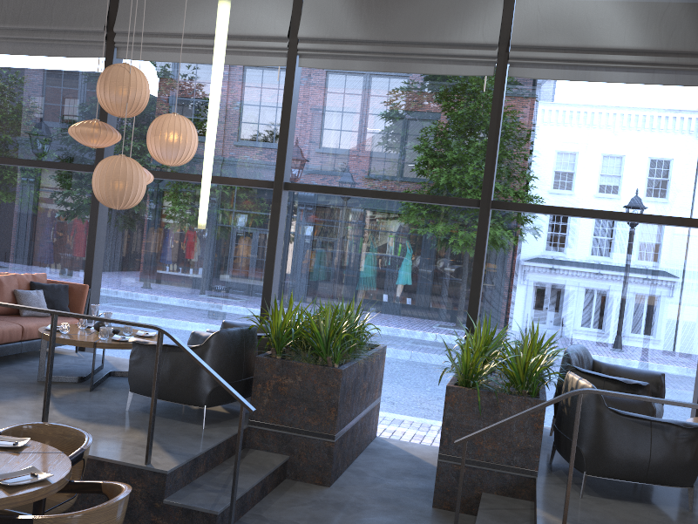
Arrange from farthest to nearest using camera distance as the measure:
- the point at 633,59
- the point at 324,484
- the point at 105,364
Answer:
the point at 105,364 → the point at 633,59 → the point at 324,484

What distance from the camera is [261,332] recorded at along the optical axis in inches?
300

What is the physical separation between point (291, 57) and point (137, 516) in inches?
190

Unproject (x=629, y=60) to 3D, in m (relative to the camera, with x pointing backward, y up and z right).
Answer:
(-7.04, 1.79, 2.50)

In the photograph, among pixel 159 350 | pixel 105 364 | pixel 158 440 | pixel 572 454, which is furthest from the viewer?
pixel 105 364

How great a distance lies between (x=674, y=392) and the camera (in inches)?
607

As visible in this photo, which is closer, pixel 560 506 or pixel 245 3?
pixel 560 506

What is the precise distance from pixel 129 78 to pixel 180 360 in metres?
2.64

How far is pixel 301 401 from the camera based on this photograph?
5851mm

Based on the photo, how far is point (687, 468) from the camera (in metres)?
5.00

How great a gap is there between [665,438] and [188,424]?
3311 millimetres

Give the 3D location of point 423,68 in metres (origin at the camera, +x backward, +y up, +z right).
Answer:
(-7.52, 1.86, 0.71)

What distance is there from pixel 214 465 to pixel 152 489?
2.54 ft

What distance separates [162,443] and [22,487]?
1757 millimetres

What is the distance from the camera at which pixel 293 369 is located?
5866 mm

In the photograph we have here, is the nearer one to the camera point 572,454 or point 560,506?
point 572,454

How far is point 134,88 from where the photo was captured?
22.2ft

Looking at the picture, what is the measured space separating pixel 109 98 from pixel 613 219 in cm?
465

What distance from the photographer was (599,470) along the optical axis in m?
5.03

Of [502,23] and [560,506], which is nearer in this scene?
[560,506]

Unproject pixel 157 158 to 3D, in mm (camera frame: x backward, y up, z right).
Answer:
(-6985, 944, -1746)

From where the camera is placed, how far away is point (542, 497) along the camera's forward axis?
4.98m

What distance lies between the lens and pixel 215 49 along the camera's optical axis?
3387 millimetres
